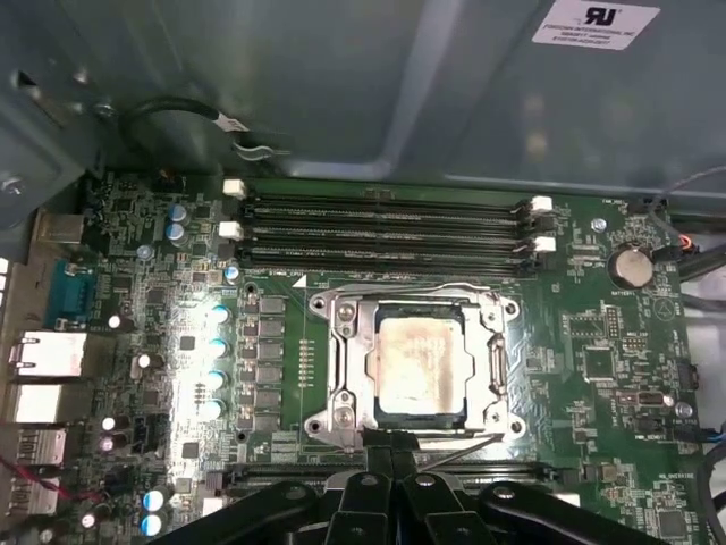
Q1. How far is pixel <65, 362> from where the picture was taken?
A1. ~172mm.

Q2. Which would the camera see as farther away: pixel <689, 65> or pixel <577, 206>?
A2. Pixel <577, 206>.

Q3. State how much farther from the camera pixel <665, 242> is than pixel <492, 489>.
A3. ~131mm.

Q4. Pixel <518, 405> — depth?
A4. ~216mm.

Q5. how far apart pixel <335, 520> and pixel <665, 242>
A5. ~239mm.

